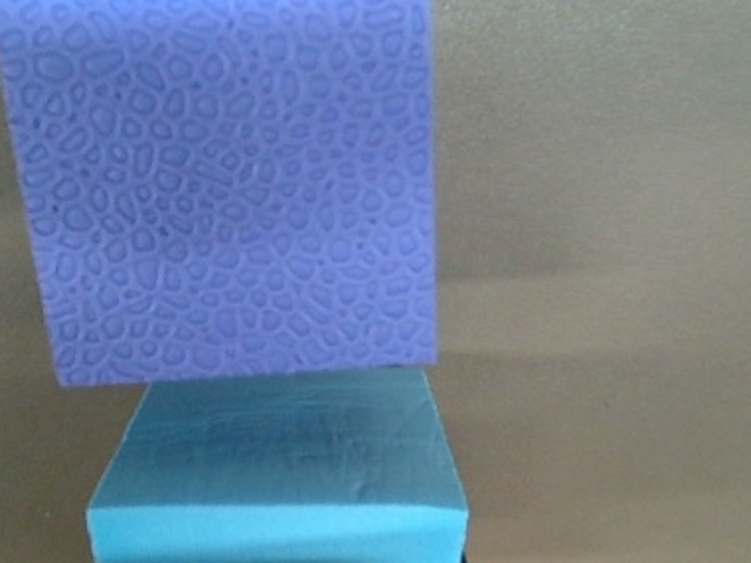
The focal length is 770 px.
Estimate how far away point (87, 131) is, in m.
0.106
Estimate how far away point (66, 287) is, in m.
0.114
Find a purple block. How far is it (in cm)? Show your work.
Pixel: (224, 127)
Edge pixels: (20, 186), (430, 160)
Span in the image = sqrt((430 - 20)**2 + (186 - 160)**2) = 411 px
Physical span ~ 5.8 cm
Distance from the camera = focal length * physical span / span in the image = 770 * 5.8 / 411 = 10.9 cm
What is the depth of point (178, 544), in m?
0.120
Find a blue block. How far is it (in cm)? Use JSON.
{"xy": [277, 518], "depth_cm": 11.9}
